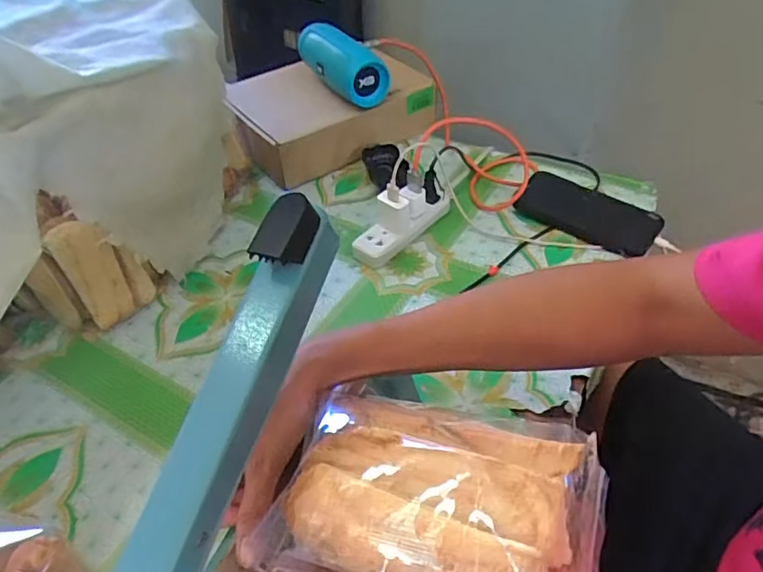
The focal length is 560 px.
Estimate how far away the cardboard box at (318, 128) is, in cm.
78.0
